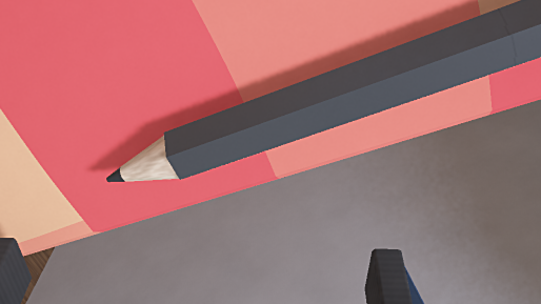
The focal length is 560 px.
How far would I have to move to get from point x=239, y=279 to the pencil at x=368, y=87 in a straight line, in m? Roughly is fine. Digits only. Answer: 0.56
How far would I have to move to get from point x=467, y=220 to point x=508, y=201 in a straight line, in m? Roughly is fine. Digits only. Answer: 0.04
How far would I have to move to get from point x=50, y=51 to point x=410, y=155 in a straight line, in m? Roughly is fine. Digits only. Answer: 0.64
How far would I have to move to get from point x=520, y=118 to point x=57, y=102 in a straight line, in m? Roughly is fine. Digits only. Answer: 0.66
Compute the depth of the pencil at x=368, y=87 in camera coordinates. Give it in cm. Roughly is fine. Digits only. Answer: 8
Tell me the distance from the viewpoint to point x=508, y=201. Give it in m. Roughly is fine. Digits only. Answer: 0.57
